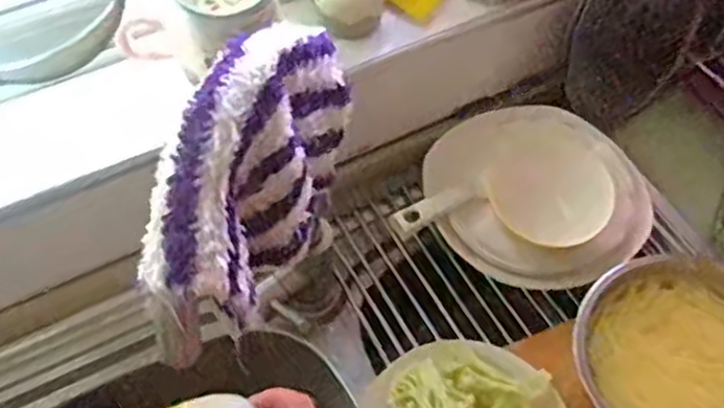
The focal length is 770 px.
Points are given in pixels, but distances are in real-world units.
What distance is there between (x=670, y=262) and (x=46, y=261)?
57.9 centimetres

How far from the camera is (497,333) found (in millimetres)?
724

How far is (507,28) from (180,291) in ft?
1.81

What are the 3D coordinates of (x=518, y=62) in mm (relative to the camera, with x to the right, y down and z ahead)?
(165, -148, 822)

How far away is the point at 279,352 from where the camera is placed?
2.463 ft

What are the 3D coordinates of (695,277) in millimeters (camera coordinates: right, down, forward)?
(303, 68, 708)

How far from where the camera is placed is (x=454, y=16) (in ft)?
2.44

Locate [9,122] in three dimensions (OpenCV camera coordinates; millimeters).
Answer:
(-293, -67, 635)

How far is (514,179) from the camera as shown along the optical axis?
2.420 feet

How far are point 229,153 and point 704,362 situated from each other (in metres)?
0.48

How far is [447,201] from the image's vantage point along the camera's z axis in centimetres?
74.6

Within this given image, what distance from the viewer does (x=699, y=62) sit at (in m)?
0.85

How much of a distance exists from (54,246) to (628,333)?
0.53 meters

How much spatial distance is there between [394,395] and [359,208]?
0.23m

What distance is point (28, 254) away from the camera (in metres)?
0.70

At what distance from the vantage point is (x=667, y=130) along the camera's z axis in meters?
0.87

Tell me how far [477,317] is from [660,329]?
0.16 m

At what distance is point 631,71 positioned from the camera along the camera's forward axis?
861 mm
